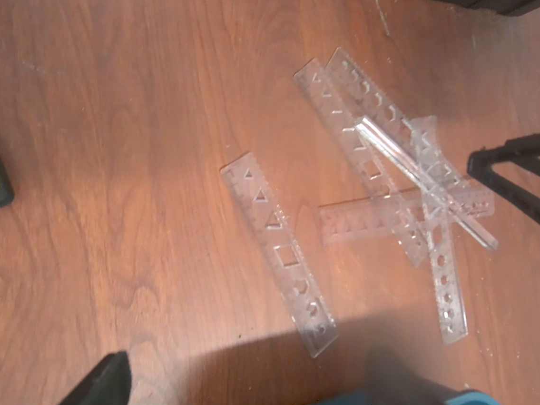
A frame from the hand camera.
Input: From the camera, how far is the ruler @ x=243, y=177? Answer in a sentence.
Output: Along the camera's viewing axis, the ruler @ x=243, y=177 is 0.252 m out.
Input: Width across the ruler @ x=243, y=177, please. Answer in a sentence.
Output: The true width of the ruler @ x=243, y=177 is 0.030 m.
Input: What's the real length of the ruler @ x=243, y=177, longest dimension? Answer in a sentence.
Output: At full length, the ruler @ x=243, y=177 measures close to 0.162 m.
